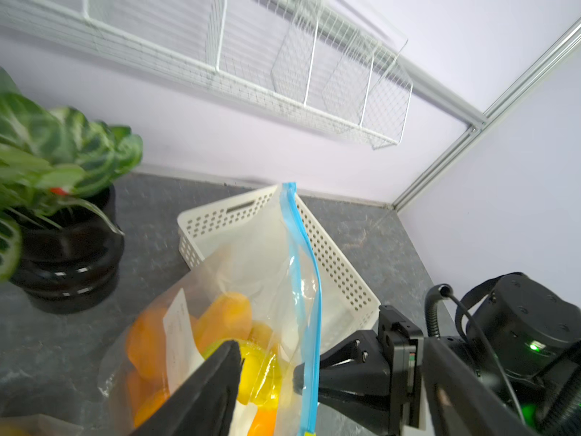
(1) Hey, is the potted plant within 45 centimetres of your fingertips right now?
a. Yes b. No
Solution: a.
